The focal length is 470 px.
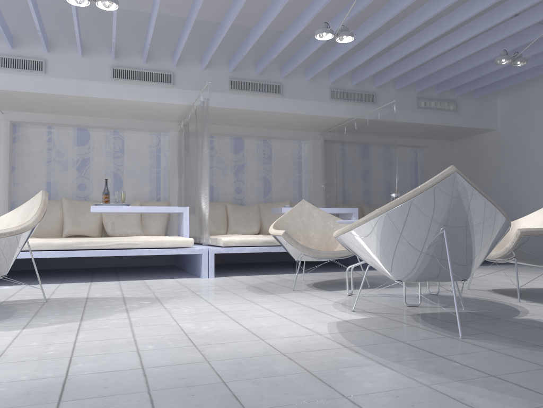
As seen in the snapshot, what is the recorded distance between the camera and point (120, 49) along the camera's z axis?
549 centimetres

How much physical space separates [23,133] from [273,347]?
5.59m

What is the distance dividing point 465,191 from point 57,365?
5.95 feet

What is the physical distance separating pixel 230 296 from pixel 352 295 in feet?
2.88

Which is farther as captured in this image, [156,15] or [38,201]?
[156,15]

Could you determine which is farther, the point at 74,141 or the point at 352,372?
the point at 74,141

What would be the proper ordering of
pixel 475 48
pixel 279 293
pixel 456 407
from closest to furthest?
pixel 456 407, pixel 279 293, pixel 475 48

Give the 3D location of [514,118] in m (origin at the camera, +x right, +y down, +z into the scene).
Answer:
(3.63, -1.27, 7.03)

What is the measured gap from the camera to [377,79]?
21.4ft

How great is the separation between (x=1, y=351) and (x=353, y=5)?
11.8ft

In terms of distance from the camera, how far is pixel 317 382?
1.47 meters

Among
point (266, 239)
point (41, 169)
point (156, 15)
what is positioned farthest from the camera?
point (41, 169)

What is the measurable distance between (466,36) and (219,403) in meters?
4.82

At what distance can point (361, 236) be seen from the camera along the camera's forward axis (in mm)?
2343

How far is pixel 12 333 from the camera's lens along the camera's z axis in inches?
86.7

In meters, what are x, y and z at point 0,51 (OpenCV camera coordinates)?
(-2.92, -1.64, 5.07)

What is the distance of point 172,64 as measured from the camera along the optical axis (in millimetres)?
5683

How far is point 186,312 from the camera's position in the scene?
2733 millimetres

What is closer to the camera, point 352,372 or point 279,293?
point 352,372

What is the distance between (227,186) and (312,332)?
5043 millimetres

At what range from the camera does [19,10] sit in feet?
16.9

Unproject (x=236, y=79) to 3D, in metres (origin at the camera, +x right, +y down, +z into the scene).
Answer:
(-0.44, -1.56, 5.92)

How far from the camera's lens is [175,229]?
6.57 metres
